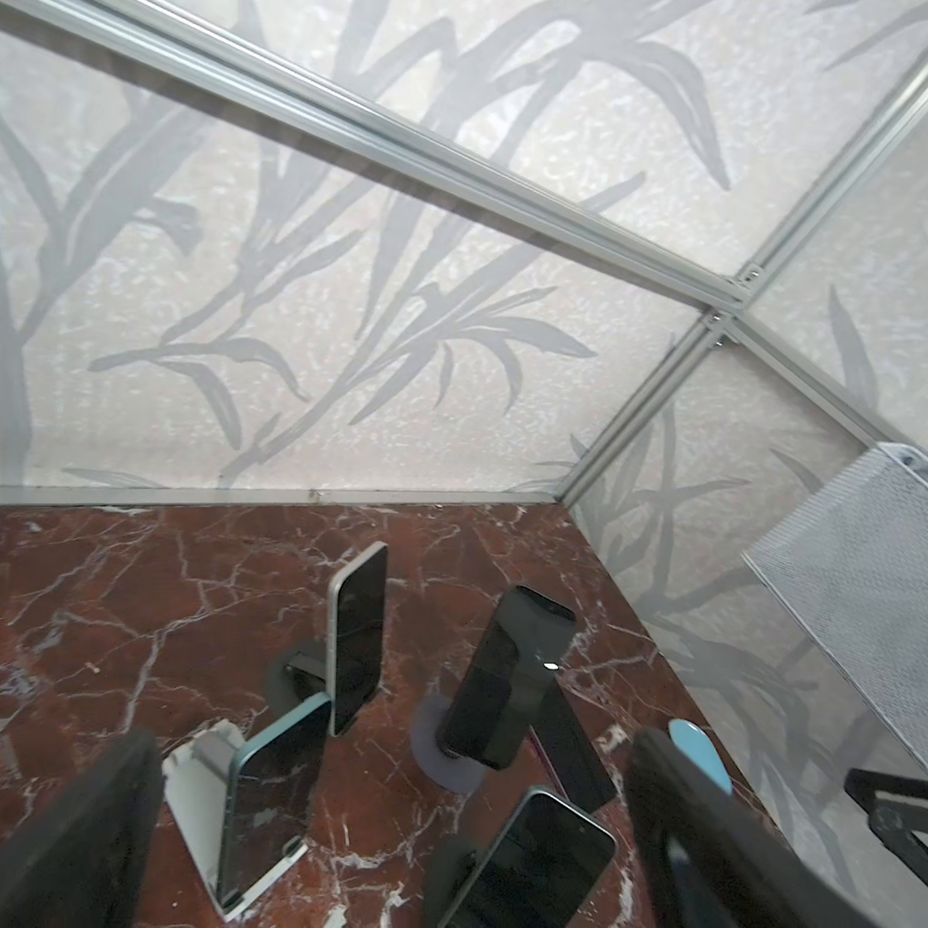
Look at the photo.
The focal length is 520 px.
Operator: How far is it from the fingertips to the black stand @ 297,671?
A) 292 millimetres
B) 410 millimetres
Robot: B
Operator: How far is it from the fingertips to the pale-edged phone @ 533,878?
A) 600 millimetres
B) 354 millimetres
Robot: B
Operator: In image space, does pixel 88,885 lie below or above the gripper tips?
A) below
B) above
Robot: A
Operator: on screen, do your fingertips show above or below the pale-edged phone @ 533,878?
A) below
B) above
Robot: B
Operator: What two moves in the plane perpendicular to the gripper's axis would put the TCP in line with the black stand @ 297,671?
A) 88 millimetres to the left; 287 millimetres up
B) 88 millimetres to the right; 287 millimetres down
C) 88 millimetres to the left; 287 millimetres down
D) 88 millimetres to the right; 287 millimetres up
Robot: C
